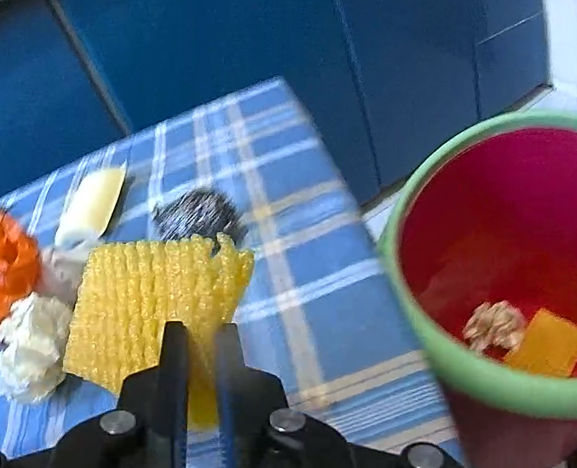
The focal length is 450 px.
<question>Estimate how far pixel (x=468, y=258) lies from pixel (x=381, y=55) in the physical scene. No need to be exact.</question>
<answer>About 620 mm.</answer>
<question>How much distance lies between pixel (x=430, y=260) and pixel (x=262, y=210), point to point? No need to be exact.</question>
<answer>About 152 mm.</answer>
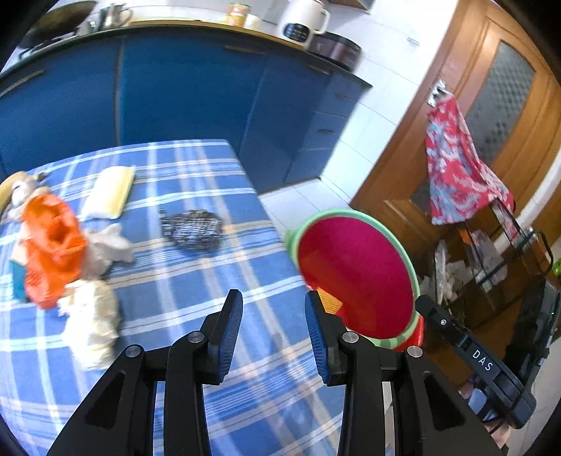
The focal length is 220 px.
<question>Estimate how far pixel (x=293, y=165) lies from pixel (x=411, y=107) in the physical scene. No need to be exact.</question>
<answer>About 768 mm.</answer>
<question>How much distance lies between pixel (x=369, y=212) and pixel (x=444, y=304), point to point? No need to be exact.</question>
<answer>About 782 mm.</answer>
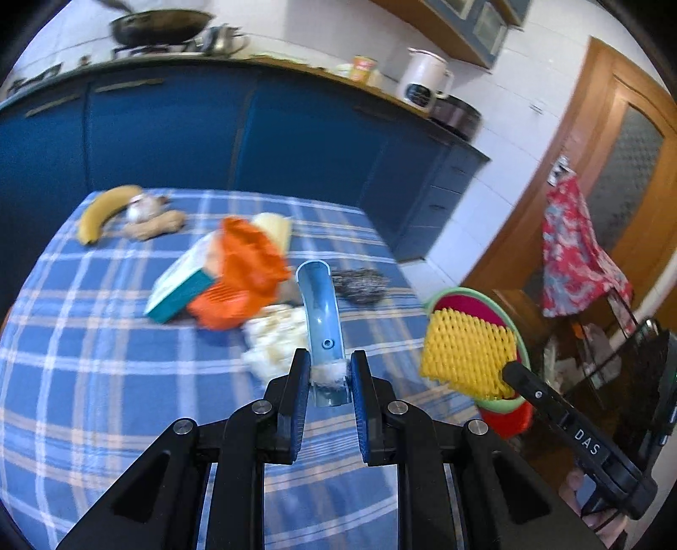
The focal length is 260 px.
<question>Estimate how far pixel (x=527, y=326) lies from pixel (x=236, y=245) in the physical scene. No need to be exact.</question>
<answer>About 1447 mm.</answer>
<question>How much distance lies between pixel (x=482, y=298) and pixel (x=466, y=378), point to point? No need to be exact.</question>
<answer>About 353 mm.</answer>
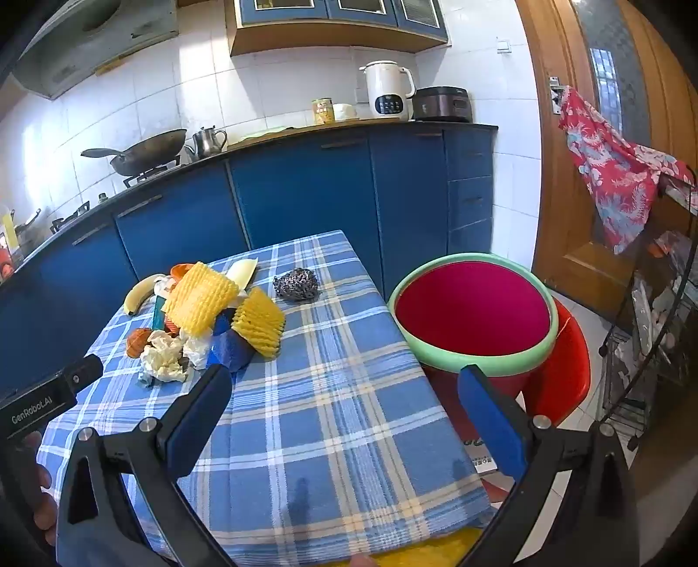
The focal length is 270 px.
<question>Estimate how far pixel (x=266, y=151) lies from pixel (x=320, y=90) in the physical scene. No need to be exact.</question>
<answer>About 730 mm.</answer>
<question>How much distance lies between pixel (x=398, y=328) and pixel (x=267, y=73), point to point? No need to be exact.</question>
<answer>About 1317 mm.</answer>
